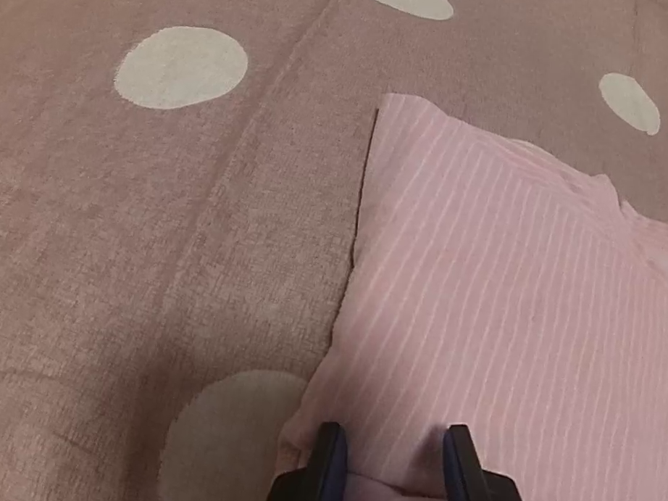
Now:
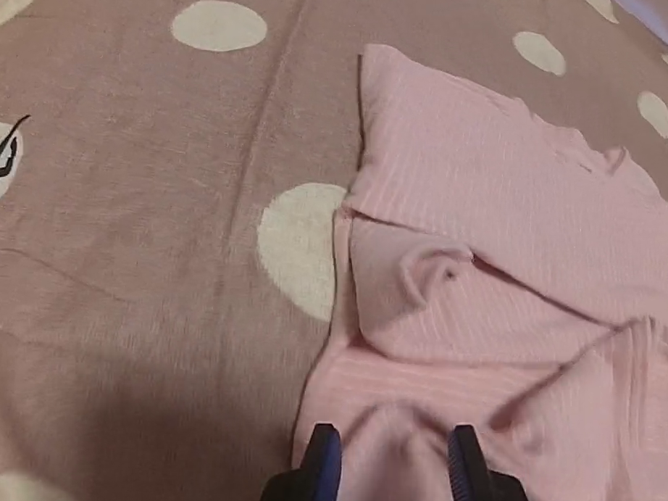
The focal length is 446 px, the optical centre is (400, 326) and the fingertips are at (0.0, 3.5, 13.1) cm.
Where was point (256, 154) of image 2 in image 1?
[172, 305]
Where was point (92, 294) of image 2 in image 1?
out of view
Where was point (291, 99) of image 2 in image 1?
[248, 196]
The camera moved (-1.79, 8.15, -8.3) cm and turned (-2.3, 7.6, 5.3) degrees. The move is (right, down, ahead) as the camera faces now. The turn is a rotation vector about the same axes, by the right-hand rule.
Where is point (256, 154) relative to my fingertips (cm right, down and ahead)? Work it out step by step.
Match in image 1: (172, 305)
Lens distortion: large, but it has little effect on this depth
Corrected for the turn = (172, 305) rotated by (2.3, -7.6, -5.3) degrees = (89, 310)
Disparity in x = 89 - 256 = -167 px
Pixels from centre = 89 - 400 = -311 px
Depth = (focal length * move right - pixels from centre * move ahead) / disparity = (446 * (-1.79) - (-311) * (-8.3)) / (-167) = (-798.34 - 2581.3) / (-167) = -3379.64 / (-167) = 20.2 cm
Right of the camera: about -7.2 cm
Down from the camera: about -8.6 cm
From the fingertips = (right, down, depth) - fingertips = (-7.2, -8.6, 20.2) - (0.0, 3.5, 13.1) = (-7.2, -12.1, 7.1) cm
Between the fingers? no
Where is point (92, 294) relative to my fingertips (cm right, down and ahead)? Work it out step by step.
Match in image 1: out of view, so can't triangulate
Depth: about 14.2 cm
Right of the camera: about -11.9 cm
Down from the camera: about -1.2 cm
From the fingertips = (right, down, depth) - fingertips = (-11.9, -1.2, 14.2) - (0.0, 3.5, 13.1) = (-11.9, -4.7, 1.1) cm
Between the fingers? no
